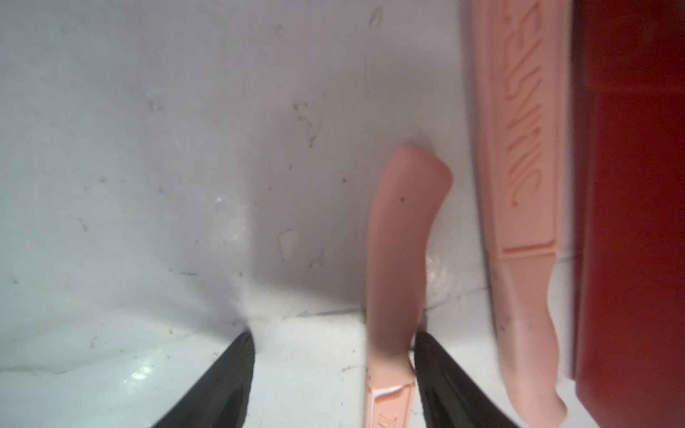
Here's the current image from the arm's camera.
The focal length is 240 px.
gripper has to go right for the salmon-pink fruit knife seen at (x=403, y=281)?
Yes.

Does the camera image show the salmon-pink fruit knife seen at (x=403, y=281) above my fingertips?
Yes.

